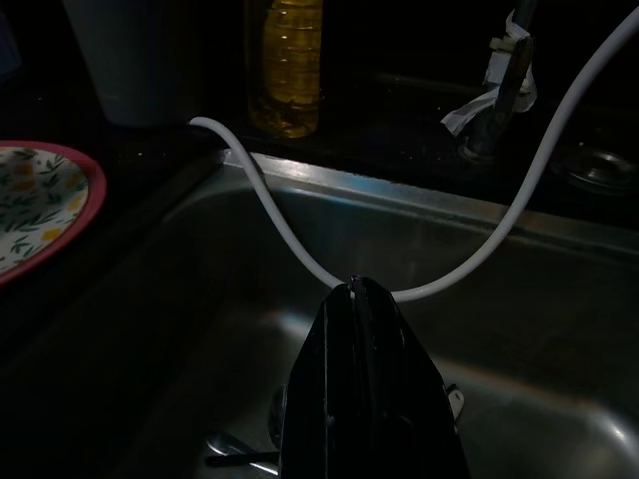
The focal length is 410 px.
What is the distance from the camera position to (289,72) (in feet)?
1.23

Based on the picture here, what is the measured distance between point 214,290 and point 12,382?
18.9cm

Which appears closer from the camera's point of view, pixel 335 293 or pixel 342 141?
pixel 335 293

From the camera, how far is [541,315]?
36.5 centimetres

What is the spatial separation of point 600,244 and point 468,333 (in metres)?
0.14

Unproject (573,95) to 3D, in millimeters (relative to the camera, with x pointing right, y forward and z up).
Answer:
(173, 273, 98)

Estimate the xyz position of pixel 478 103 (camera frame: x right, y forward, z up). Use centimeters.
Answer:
(12.4, 31.3, 10.6)

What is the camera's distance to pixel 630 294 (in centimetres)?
32.4

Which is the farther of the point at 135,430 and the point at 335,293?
the point at 135,430

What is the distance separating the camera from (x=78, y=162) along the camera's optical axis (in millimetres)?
307

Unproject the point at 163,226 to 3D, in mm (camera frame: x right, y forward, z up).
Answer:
(-130, 337, 11)

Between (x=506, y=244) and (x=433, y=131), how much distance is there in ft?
0.45

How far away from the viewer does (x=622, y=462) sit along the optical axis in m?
0.36

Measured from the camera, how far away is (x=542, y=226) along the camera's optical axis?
13.11 inches

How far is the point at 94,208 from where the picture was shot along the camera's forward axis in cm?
26.3

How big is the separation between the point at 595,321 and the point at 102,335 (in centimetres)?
40.2

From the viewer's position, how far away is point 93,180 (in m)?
0.29

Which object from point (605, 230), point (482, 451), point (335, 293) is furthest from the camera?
point (482, 451)

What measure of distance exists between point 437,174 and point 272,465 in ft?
0.96

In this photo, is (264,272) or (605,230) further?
(264,272)

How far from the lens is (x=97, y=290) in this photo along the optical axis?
0.29m

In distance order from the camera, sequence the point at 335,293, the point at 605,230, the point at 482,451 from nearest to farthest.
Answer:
the point at 335,293, the point at 605,230, the point at 482,451

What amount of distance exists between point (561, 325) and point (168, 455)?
1.207ft
